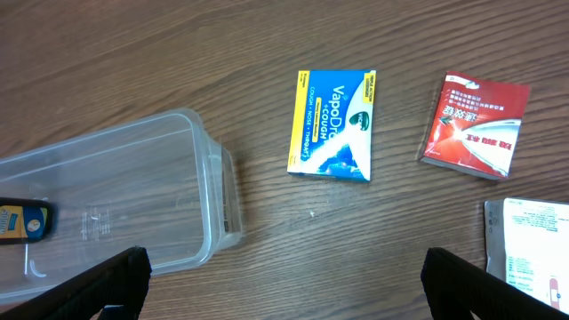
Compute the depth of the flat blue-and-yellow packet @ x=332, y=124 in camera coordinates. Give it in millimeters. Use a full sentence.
The range from the camera to the flat blue-and-yellow packet @ x=332, y=124 is 288mm.
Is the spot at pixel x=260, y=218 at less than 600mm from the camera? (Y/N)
Y
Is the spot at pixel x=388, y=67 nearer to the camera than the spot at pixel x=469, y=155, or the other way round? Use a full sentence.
Comparing how far the spot at pixel x=469, y=155 and the spot at pixel x=388, y=67 are from the camera, the nearer is the spot at pixel x=469, y=155.
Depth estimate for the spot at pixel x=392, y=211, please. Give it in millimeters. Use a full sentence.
The depth of the spot at pixel x=392, y=211 is 285mm.
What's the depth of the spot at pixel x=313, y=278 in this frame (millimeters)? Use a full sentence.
From where the picture was taken, the spot at pixel x=313, y=278 is about 288mm away.
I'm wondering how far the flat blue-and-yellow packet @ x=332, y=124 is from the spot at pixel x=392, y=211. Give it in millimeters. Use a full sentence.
The distance separating the spot at pixel x=392, y=211 and the flat blue-and-yellow packet @ x=332, y=124 is roughly 104mm.
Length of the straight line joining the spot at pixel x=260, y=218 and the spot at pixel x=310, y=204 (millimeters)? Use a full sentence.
A string stretched from the spot at pixel x=260, y=218 to the spot at pixel x=310, y=204 would measure 56mm.
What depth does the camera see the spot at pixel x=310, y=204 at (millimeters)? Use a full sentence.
The distance between the camera and the spot at pixel x=310, y=204 comes out to 304mm.
